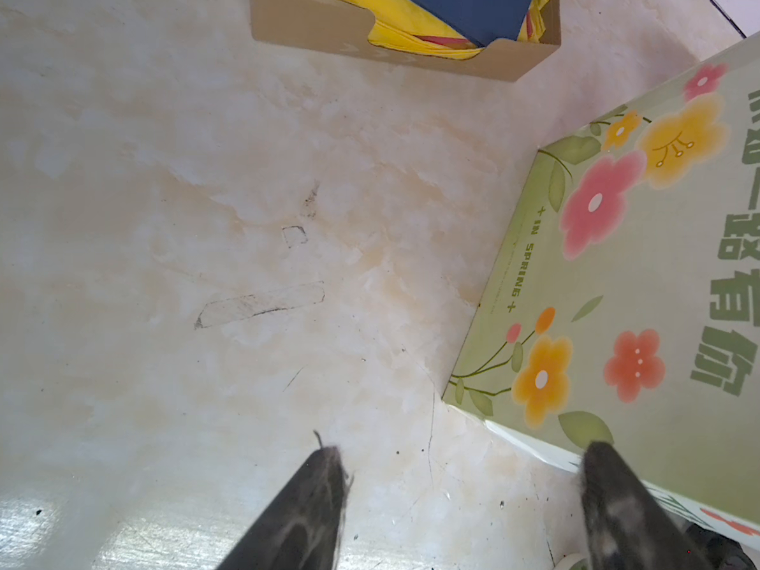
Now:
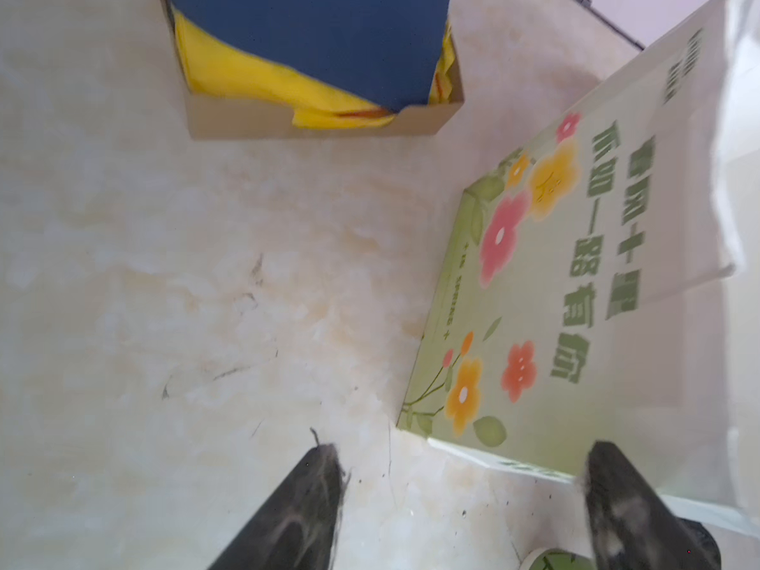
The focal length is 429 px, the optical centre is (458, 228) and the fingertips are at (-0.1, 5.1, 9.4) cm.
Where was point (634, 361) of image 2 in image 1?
out of view
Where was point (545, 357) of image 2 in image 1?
[679, 354]
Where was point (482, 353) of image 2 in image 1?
[571, 335]
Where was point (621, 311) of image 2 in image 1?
out of view
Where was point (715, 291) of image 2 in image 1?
out of view
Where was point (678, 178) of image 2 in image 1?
out of view
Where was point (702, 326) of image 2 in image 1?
out of view
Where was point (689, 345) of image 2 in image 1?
out of view
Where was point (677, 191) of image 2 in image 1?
out of view
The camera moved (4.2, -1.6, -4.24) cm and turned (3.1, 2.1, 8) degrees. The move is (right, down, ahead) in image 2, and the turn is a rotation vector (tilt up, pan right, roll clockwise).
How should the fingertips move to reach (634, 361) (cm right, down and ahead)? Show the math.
In image 1: out of view, so can't triangulate
Depth by eye ≈ 15.8 cm
Right of the camera ≈ 6.5 cm
Down from the camera ≈ 4.6 cm
From the fingertips = (right, down, depth) - fingertips = (6.5, 4.6, 15.8) - (-0.1, 5.1, 9.4) = (6.6, -0.5, 6.4) cm
Between the fingers? no
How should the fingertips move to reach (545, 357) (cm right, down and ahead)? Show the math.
In image 1: (679, 354)
Lens distortion: small
With the camera's turn undone = (679, 354) rotated by (-3.1, -2.1, -8) degrees = (680, 346)
Shift in x = 680 - 545 = 135 px
Pixels from centre = 680 - 458 = 222 px
Depth = (focal length × move right - pixels from centre × move ahead) / shift = (429 × 4.2 - 222 × (-4.24)) / 135 = (1801.8 - (-941.28)) / 135 = 2743.08 / 135 = 20.3 cm
Right of the camera ≈ 4.1 cm
Down from the camera ≈ 5.7 cm
From the fingertips = (right, down, depth) - fingertips = (4.1, 5.7, 20.3) - (-0.1, 5.1, 9.4) = (4.2, 0.6, 10.9) cm
Between the fingers? no
